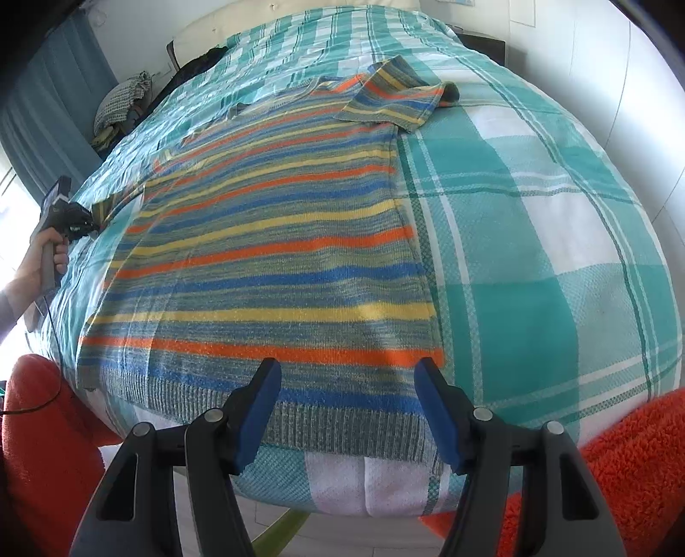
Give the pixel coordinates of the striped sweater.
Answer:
(274, 253)

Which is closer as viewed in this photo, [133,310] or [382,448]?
[382,448]

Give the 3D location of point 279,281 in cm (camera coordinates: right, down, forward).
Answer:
(-4.7, -0.9, 18.0)

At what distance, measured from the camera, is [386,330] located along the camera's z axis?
0.491 ft

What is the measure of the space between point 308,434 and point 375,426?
0.040 metres

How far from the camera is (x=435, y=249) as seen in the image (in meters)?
0.169

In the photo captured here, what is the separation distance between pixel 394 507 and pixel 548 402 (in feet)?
0.380

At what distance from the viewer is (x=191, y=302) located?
189mm

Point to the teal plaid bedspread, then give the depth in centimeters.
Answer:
(535, 240), 15.5 centimeters

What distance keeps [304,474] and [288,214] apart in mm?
197

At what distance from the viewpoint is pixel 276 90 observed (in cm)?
39.4

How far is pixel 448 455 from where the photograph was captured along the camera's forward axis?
0.066 metres

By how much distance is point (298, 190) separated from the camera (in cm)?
22.3

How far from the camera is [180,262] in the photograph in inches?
8.39

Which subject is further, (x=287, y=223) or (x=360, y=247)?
(x=287, y=223)

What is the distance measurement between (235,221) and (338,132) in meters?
0.158

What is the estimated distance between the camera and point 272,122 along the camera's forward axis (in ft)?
1.040

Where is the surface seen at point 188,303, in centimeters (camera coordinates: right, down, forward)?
(-13.0, 0.7, 18.9)

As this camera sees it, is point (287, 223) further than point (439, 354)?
Yes
